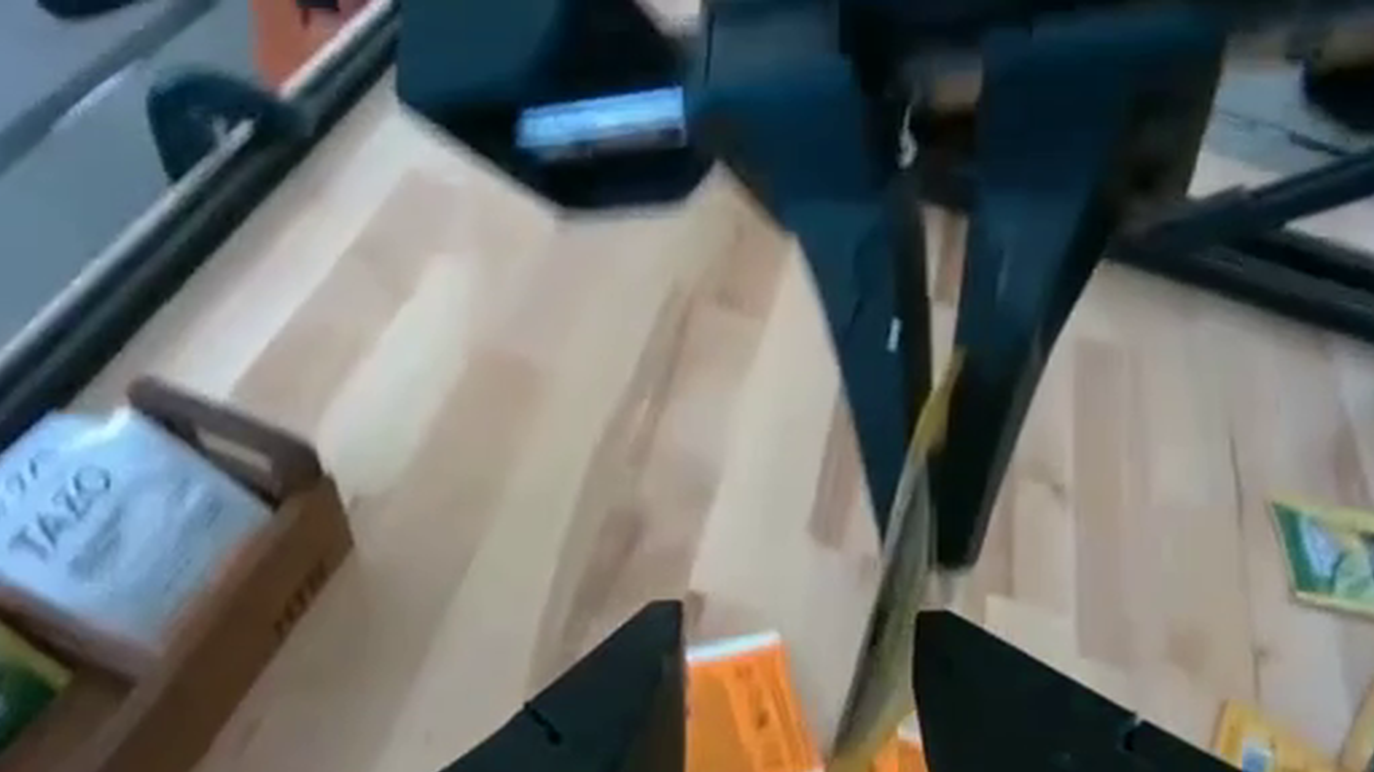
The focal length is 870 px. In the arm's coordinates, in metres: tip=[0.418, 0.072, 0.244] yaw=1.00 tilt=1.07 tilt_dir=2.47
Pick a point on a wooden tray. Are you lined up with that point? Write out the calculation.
Wooden tray: at (162, 579)
Going straight down, the gripper lands: below the picture
Offset right in the picture ≈ -0.176 m
Offset up in the picture ≈ 0.111 m
Picture right, in the arm's axes = (cos(yaw), sin(yaw)) = (cos(1.00), sin(1.00)) = (0.540, 0.841)
Picture up, in the arm's axes = (-sin(yaw), cos(yaw)) = (-0.841, 0.540)
Move = offset right × picture right + offset up × picture up = -0.176 × (0.540, 0.841) + 0.111 × (-0.841, 0.540) = (-0.188, -0.088) m
New position = tip + move = (0.418, 0.072) + (-0.188, -0.088) = (0.230, -0.016) m
Distance to move = √((-0.188)² + (-0.088)²) = 0.208 m
Lined up (within 0.02 m)? 0.208 ≥ 0.02, so no
